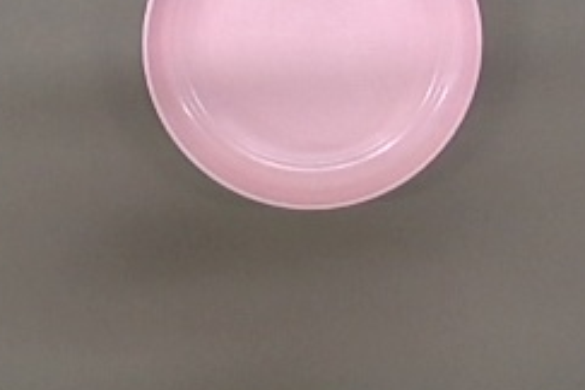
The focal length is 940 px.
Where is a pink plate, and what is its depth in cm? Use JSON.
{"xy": [314, 42], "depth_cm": 56.6}
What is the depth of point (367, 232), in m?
0.60
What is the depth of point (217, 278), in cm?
60.9
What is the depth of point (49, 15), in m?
0.56
